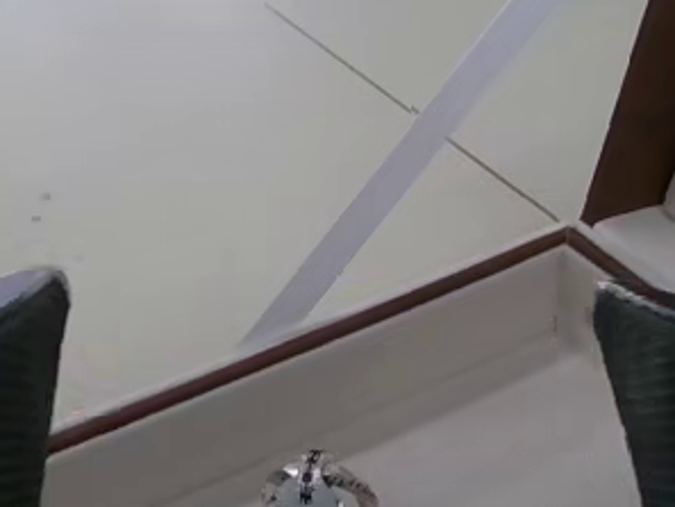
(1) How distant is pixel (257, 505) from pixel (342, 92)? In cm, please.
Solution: 23.3 cm or so.
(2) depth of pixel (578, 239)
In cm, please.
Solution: It's roughly 19.4 cm from the lens.
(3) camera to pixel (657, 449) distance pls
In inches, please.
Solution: 3.6 in or so.
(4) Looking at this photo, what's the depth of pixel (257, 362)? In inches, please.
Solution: 6.8 in, roughly.
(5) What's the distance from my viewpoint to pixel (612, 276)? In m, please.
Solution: I'd estimate 0.186 m.
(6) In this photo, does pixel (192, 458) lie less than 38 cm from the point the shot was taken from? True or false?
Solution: True.
